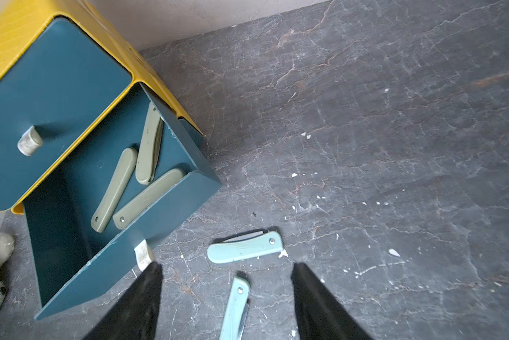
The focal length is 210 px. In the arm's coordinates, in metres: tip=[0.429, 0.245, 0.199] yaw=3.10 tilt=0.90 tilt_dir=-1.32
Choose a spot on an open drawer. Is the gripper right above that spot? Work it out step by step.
Open drawer: pixel (84, 288)
Where the gripper would land: (283, 253)
Gap right in the picture ≈ -0.163 m
Gap up in the picture ≈ -0.027 m
Picture right, in the arm's axes = (cos(yaw), sin(yaw)) = (cos(3.10), sin(3.10)) = (-0.999, 0.042)
Picture up, in the arm's axes = (-sin(yaw), cos(yaw)) = (-0.042, -0.999)
Move = gap right · picture right + gap up · picture up = -0.163 · (-0.999, 0.042) + (-0.027) · (-0.042, -0.999) = (0.164, 0.020) m
Target = tip + move = (0.429, 0.245) + (0.164, 0.020) = (0.593, 0.265) m
Length of the move = √(0.164² + 0.020²) = 0.165 m
Lined up (within 0.02 m)? 0.165 ≥ 0.02, so no
